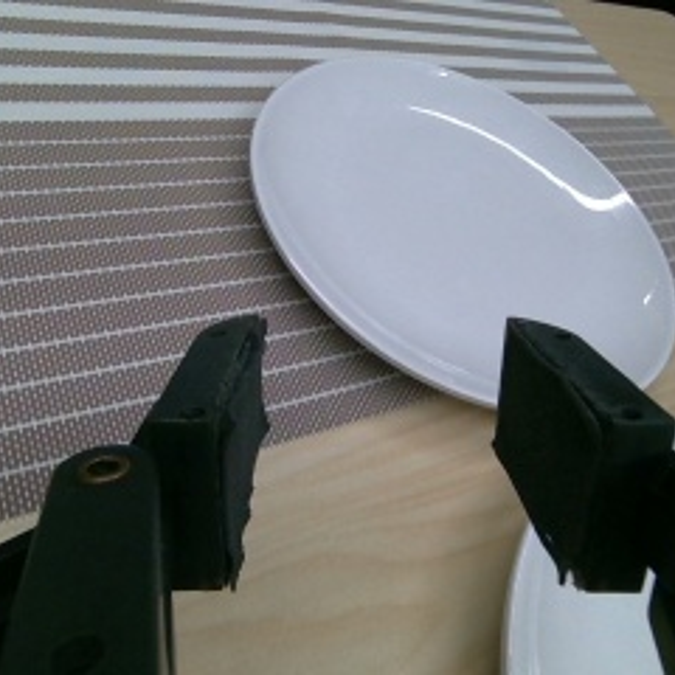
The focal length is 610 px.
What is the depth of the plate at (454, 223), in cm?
25.0
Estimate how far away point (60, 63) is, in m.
0.256
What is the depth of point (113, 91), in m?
0.257
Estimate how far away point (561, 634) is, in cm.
18.4
